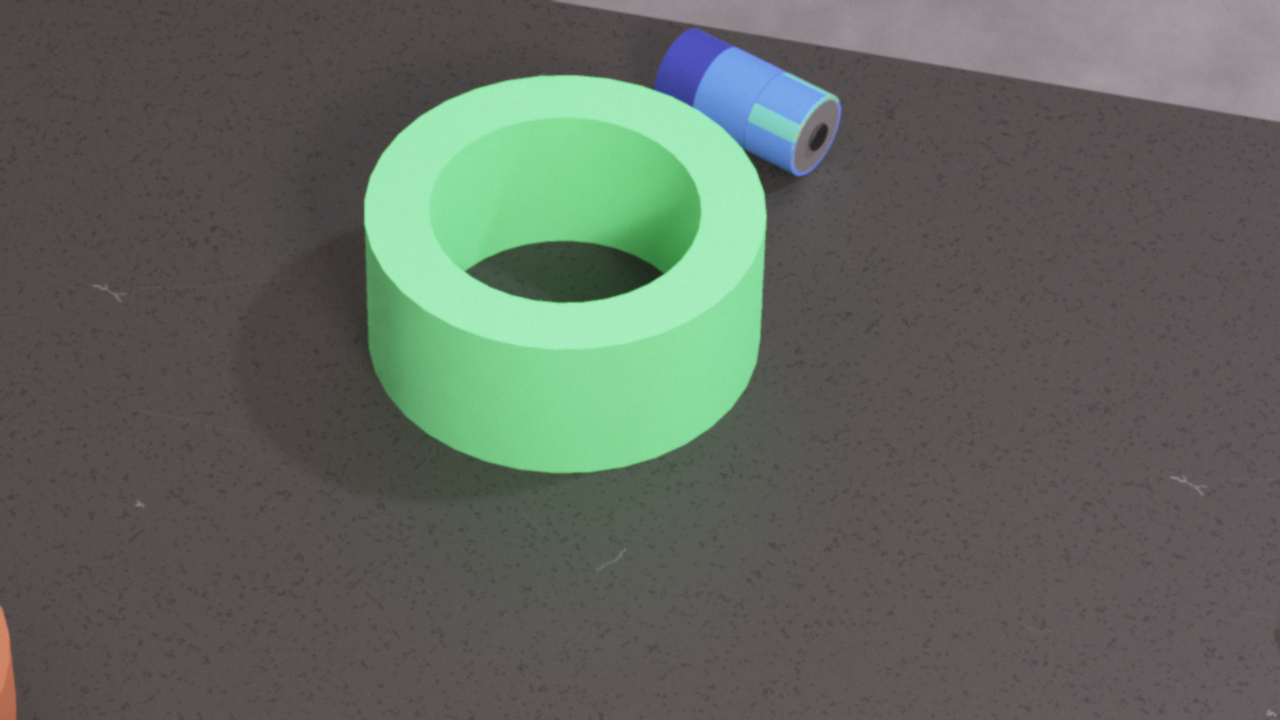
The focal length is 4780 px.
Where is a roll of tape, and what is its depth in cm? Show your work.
Location: (564, 355)
Edges: (367, 274), (762, 274)
Apparent size = 762 - 367 = 395 px
Actual size ≈ 10.9 cm
Depth = focal length * actual size / apparent size = 4780 * 10.9 / 395 = 131.9 cm
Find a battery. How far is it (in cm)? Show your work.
Location: (751, 100)
Edges: (663, 59), (830, 143)
Apparent size = sqrt((830 - 663)^2 + (143 - 59)^2) = 187 px
Actual size ≈ 5.5 cm
Depth = focal length * actual size / apparent size = 4780 * 5.5 / 187 = 140.6 cm
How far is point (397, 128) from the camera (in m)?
1.425
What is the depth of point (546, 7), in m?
1.465
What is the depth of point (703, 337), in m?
1.310
